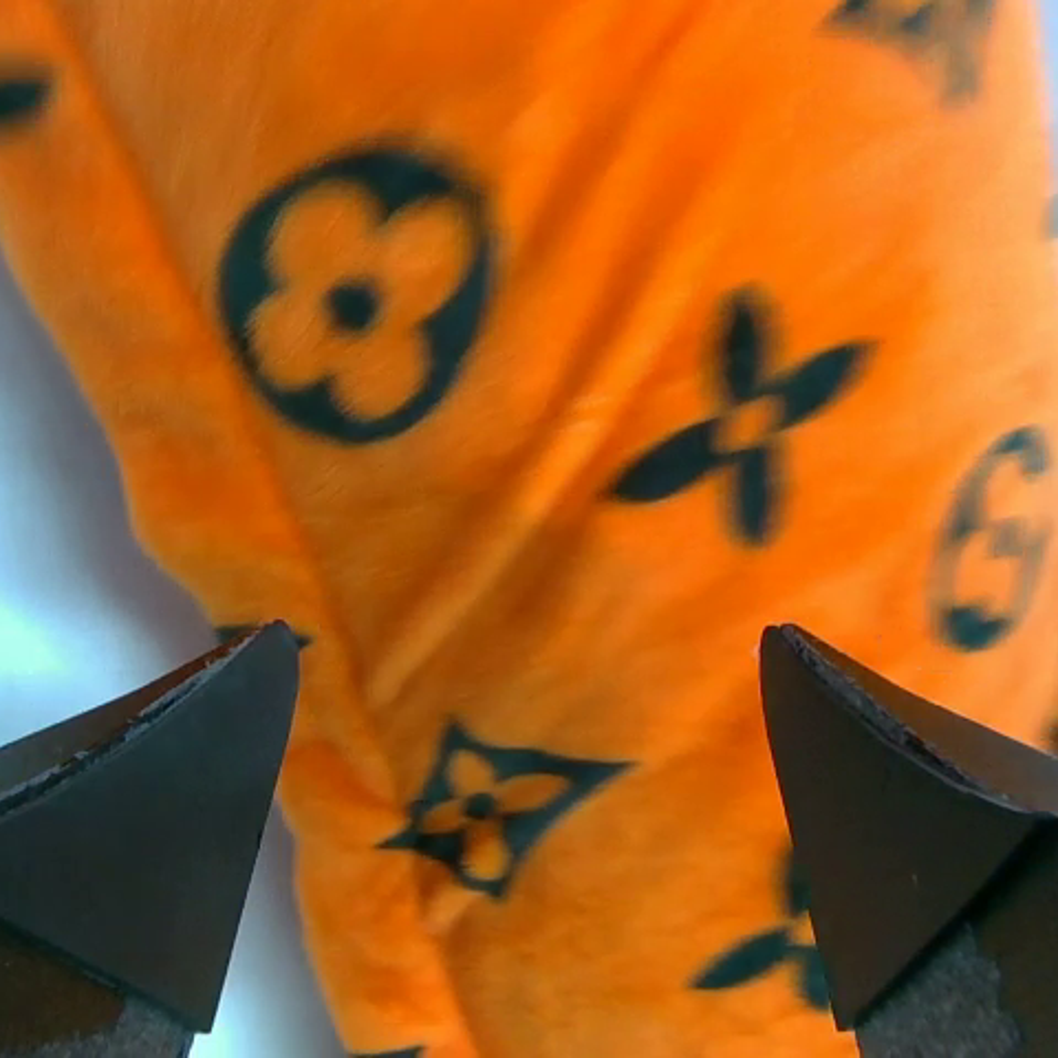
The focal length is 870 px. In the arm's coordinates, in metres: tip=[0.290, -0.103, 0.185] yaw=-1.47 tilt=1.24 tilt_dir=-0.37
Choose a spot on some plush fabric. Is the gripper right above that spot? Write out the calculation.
Plush fabric: at (589, 287)
Where the gripper would land: (107, 633)
Error right in the picture ≈ 0.014 m
Error up in the picture ≈ 0.067 m
Picture right, in the arm's axes = (cos(yaw), sin(yaw)) = (cos(-1.47), sin(-1.47)) = (0.101, -0.995)
Picture up, in the arm's axes = (-sin(yaw), cos(yaw)) = (0.995, 0.101)
Move = error right × picture right + error up × picture up = 0.014 × (0.101, -0.995) + 0.067 × (0.995, 0.101) = (0.068, -0.007) m
Target = tip + move = (0.290, -0.103) + (0.068, -0.007) = (0.358, -0.110) m
Distance to move = √(0.068² + (-0.007)²) = 0.068 m
Lined up (within 0.02 m)? 0.068 ≥ 0.02, so no
